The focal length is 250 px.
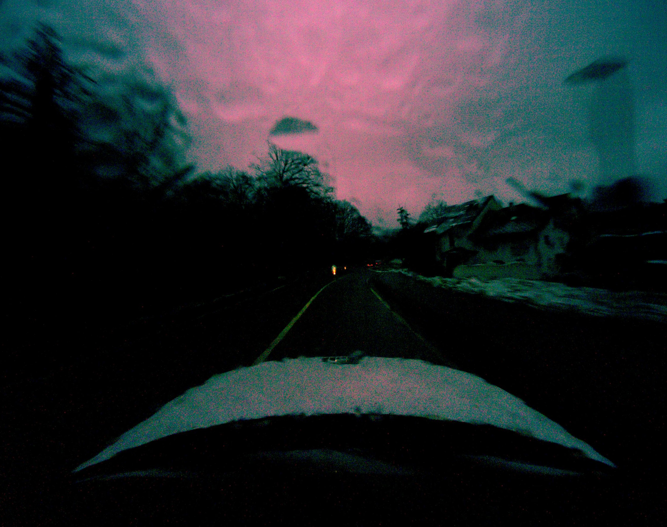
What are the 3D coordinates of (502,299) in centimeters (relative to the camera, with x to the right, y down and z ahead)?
(543, 121, 824)

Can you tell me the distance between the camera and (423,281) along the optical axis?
1656 centimetres

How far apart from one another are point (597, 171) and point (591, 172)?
0.32ft

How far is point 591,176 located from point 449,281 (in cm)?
1123

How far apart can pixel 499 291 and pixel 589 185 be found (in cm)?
639

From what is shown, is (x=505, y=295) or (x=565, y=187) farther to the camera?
(x=505, y=295)

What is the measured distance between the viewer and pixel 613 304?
635 centimetres

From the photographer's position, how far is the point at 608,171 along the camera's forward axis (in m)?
4.79

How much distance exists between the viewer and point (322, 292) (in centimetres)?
1393

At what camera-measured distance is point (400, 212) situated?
5824 cm

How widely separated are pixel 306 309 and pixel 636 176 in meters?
8.35

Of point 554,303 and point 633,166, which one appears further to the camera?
point 554,303

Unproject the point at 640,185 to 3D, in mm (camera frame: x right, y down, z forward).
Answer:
(5640, -1415, 4663)

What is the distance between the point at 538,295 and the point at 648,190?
4.97m

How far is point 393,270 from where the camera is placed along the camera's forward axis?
148 ft

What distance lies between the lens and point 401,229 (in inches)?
2338

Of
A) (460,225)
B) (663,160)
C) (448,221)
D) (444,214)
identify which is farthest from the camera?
(444,214)

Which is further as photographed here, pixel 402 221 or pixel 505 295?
pixel 402 221

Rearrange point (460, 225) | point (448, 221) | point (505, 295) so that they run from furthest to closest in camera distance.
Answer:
point (448, 221), point (460, 225), point (505, 295)

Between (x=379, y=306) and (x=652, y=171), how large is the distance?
21.8 ft

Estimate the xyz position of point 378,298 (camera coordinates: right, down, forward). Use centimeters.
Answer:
(179, 159, 1112)

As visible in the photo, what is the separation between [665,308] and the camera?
18.0 feet

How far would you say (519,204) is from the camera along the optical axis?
111 feet
